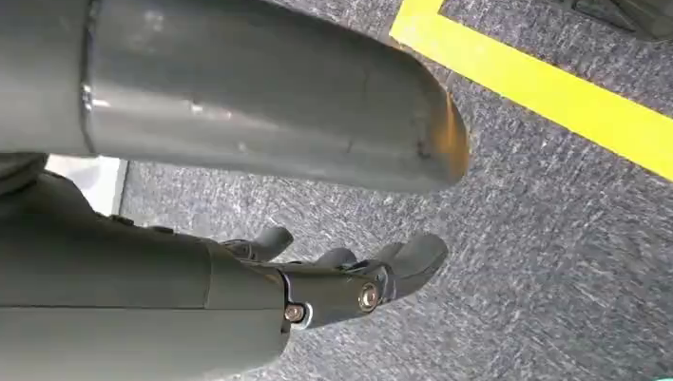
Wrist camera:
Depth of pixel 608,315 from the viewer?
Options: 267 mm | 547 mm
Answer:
547 mm
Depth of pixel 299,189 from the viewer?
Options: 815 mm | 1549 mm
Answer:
815 mm
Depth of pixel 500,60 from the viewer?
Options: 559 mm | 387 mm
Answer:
559 mm
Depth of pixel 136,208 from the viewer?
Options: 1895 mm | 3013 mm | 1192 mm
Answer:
1192 mm
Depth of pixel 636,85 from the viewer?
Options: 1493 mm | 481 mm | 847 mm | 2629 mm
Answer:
481 mm
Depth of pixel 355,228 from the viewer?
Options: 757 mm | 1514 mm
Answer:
757 mm
